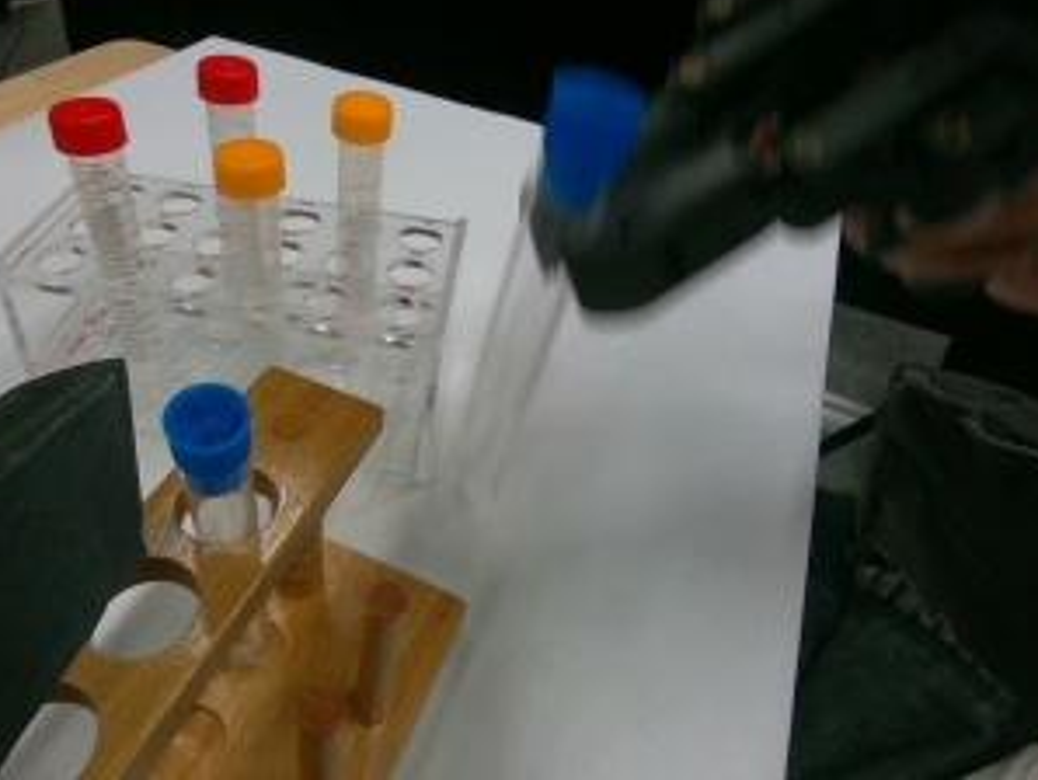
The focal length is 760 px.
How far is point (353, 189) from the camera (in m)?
0.27
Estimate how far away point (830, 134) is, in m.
0.14
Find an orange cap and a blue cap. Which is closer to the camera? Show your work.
Orange cap: pixel (245, 158), depth ≈ 22.1 cm
Blue cap: pixel (203, 416), depth ≈ 14.4 cm
Compare the depths: 14.4 < 22.1
Closer: blue cap
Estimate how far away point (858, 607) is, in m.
0.33
